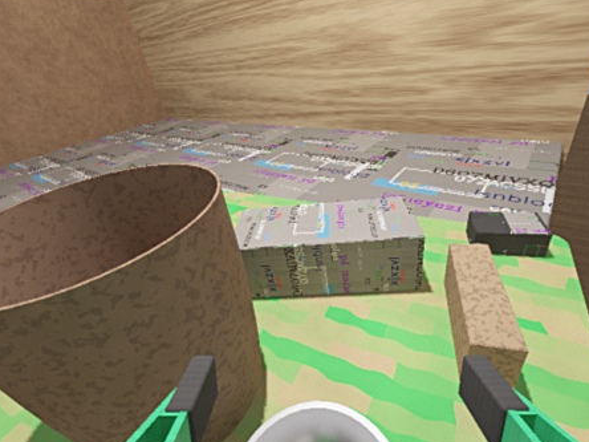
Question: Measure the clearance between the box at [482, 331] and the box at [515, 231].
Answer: 4.3 cm

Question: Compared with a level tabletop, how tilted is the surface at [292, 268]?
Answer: 90°

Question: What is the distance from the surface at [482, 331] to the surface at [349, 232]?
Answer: 11.5 cm

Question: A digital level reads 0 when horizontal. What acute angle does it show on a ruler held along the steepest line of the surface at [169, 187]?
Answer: 90°

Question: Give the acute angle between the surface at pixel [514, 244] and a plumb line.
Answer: 0°

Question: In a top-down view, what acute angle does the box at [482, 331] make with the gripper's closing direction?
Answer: 75°

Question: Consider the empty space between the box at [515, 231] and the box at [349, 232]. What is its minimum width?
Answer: 5.9 cm

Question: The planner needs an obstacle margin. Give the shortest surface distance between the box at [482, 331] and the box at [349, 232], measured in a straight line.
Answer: 2.0 cm

